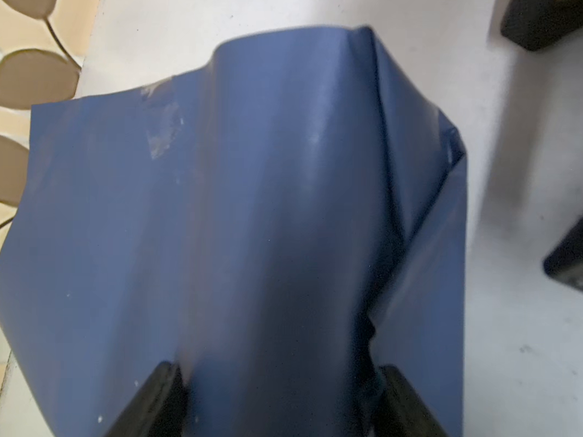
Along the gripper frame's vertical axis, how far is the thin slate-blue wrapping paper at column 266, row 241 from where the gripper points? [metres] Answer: Up by 0.031 m
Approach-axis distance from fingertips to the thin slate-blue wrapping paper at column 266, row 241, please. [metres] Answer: Around 0.018 m
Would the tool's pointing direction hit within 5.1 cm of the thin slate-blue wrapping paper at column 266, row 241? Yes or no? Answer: Yes
